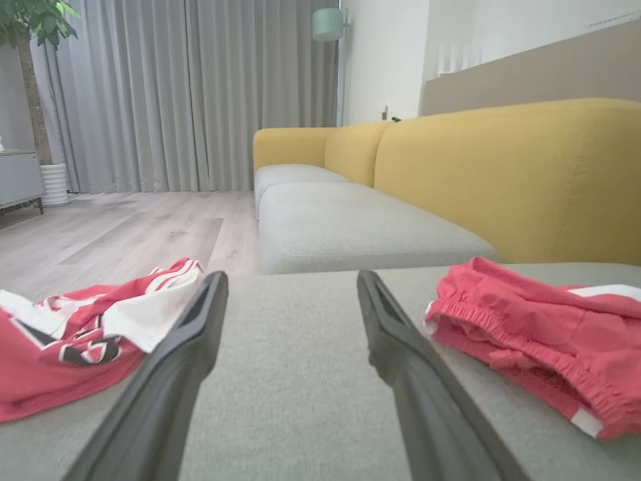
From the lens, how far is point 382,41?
8.098 feet

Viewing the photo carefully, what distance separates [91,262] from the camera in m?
1.524

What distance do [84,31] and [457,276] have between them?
14.036 feet

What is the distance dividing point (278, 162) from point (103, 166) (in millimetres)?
2023

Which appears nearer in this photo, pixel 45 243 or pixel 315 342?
pixel 315 342

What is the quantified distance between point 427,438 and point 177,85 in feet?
13.176

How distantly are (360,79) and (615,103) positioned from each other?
98.18 inches

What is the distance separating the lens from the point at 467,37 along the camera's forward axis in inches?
74.73

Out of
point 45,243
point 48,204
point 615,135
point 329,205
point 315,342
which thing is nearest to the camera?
point 315,342

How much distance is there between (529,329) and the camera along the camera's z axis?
10.78 inches

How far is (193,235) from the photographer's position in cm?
203.3

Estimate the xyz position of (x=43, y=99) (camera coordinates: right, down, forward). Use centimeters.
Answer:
(-278.0, -143.6, 300.8)

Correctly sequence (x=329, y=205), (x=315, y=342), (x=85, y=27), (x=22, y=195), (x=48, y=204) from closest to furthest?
(x=315, y=342) < (x=329, y=205) < (x=22, y=195) < (x=48, y=204) < (x=85, y=27)

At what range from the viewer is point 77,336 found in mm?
278

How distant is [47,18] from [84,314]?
10.925 feet

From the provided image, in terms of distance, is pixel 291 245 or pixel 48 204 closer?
pixel 291 245

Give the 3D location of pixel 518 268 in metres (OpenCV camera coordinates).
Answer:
(0.332, 0.047, 0.571)

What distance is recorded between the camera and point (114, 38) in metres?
3.131

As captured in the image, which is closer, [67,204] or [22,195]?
[22,195]

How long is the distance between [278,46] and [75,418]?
394.6 centimetres

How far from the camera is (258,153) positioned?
3.095 meters

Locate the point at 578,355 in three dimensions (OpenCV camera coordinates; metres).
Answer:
(0.197, 0.088, 0.256)

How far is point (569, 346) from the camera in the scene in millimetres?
268
